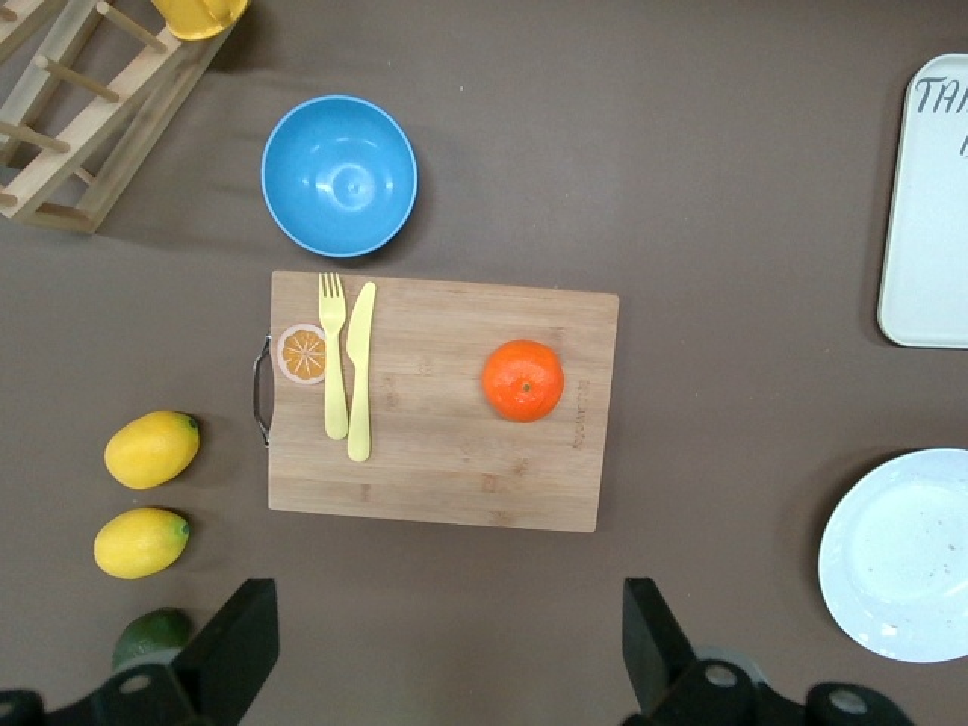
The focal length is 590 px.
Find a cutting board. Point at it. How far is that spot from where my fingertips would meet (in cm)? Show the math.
Where the fingertips would meet: at (452, 591), depth ~ 16.4 cm
Cutting board: at (448, 462), depth ~ 58.0 cm
Ahead = object depth - fingertip depth = 58.0 - 16.4 = 41.6 cm
Right of the fingertips ~ -3.0 cm
Down from the fingertips ~ 2.9 cm
Distance = sqrt(ahead**2 + right**2 + down**2) = sqrt(41.6**2 + (-3.0)**2 + 2.9**2) = 41.8 cm
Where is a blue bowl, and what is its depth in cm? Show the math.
Position in the image: (338, 159)
Edge pixels: (339, 96), (339, 256)
Span in the image = 256 - 96 = 160 px
Real span ~ 13.8 cm
Distance from the camera = focal length * real span / span in the image = 590 * 13.8 / 160 = 50.9 cm
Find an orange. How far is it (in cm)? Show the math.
Position in the image: (522, 378)
Edge pixels: (481, 381), (563, 381)
Span in the image = 563 - 481 = 82 px
Real span ~ 7.2 cm
Distance from the camera = focal length * real span / span in the image = 590 * 7.2 / 82 = 51.8 cm
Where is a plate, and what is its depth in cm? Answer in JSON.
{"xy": [896, 536], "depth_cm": 59.3}
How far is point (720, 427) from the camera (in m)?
0.585
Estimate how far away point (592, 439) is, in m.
0.574
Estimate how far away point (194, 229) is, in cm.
56.3
